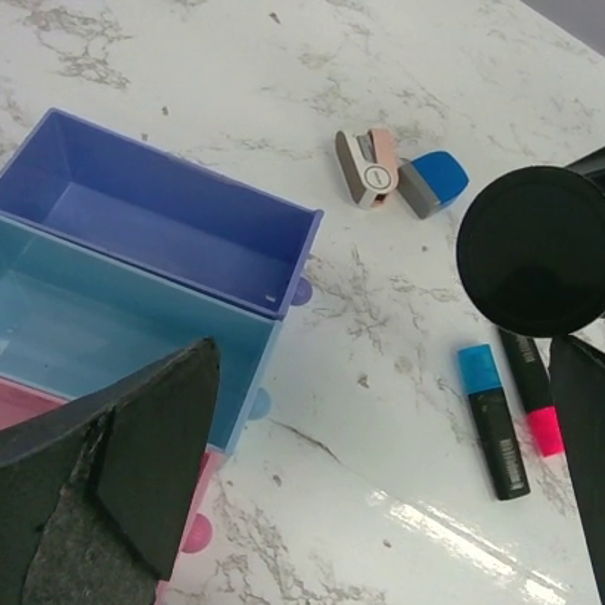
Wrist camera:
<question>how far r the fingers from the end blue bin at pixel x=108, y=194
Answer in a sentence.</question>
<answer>From the fingertips, the distance to the end blue bin at pixel x=108, y=194 comes to 312 mm.</answer>
